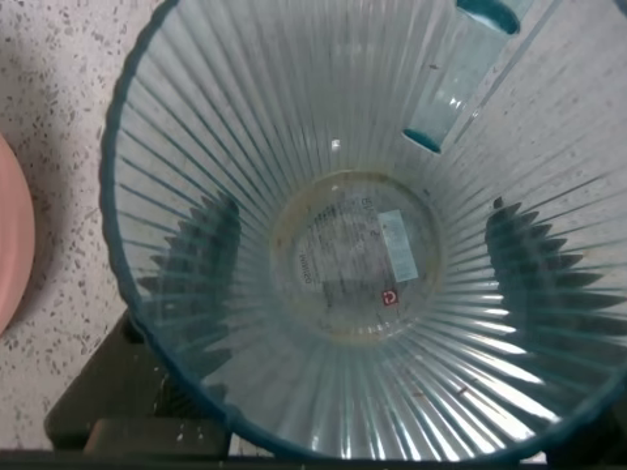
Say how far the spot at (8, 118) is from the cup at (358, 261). ~17.2 cm
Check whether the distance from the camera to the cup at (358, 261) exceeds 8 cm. Yes
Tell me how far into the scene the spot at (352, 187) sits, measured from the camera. ~15.4 cm
